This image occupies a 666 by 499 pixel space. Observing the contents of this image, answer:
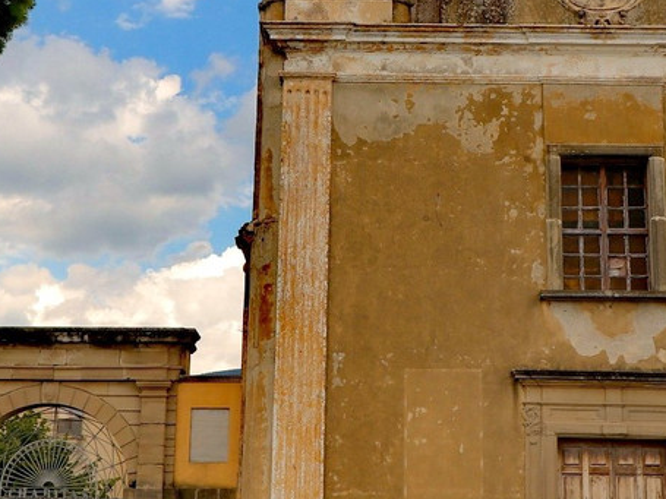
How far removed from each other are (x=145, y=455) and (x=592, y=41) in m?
7.20

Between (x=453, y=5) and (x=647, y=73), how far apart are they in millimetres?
2478

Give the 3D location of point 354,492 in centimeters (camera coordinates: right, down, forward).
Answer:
(24, 264, 1473)

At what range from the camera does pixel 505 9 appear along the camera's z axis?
53.5 feet

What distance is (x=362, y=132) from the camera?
51.9 feet

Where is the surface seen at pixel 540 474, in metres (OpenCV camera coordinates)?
(2.26, 2.44, 14.70)

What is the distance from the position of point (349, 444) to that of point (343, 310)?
1500mm

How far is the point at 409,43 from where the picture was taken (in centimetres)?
1601

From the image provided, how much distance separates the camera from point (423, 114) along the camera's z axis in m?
15.9

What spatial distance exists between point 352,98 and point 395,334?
2.89 metres

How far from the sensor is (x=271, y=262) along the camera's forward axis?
50.8 feet

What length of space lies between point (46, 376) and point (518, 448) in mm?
5734

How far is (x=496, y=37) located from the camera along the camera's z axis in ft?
52.4

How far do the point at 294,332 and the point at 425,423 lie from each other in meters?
1.76

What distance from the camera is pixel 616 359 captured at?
15085 mm

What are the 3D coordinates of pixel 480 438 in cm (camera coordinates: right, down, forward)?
(162, 207, 1484)

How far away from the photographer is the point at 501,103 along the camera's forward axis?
52.0 ft

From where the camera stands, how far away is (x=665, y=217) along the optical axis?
1543 centimetres
